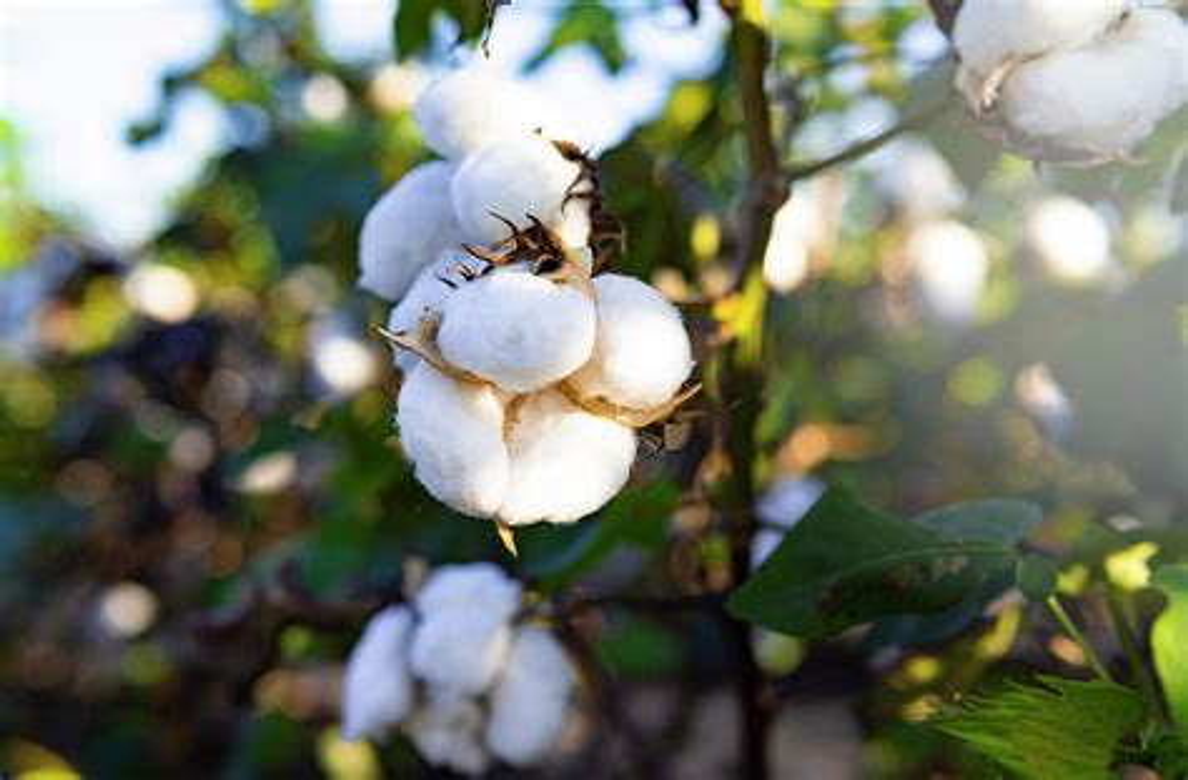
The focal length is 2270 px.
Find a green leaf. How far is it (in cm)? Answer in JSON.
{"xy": [878, 565], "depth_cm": 52.8}
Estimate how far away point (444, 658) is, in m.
0.608
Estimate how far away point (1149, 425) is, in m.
0.715
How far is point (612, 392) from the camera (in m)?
0.443
